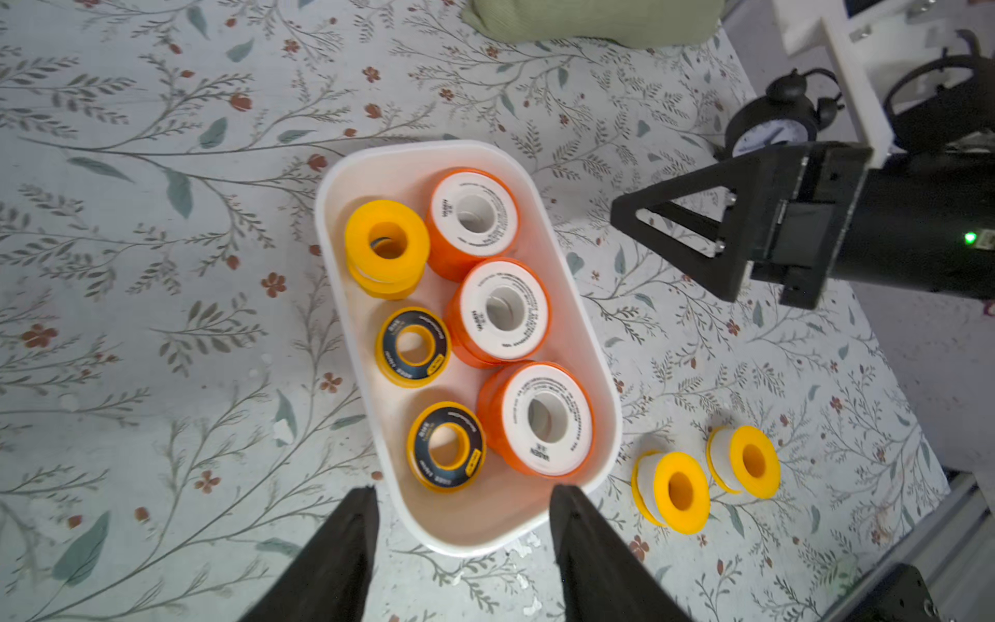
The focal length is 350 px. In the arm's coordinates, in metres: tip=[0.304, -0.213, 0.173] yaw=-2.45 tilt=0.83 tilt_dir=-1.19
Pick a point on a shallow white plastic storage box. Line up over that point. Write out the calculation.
Shallow white plastic storage box: pixel (468, 529)
Where the gripper would land: (402, 459)
Gap right in the picture ~ 0.036 m
Gap up in the picture ~ -0.035 m
Picture right, in the arm's axes = (cos(yaw), sin(yaw)) = (cos(-2.45), sin(-2.45)) = (-0.770, -0.638)
Picture up, in the arm's axes = (-sin(yaw), cos(yaw)) = (0.638, -0.770)
Move = gap right * picture right + gap up * picture up = 0.036 * (-0.770, -0.638) + (-0.035) * (0.638, -0.770) = (-0.050, 0.004) m
Target = tip + move = (0.304, -0.213) + (-0.050, 0.004) = (0.254, -0.209) m
Length of the move = sqrt((-0.050)**2 + 0.004**2) = 0.050 m
Lined up before the move (within 0.02 m)? 0.050 >= 0.02, so no
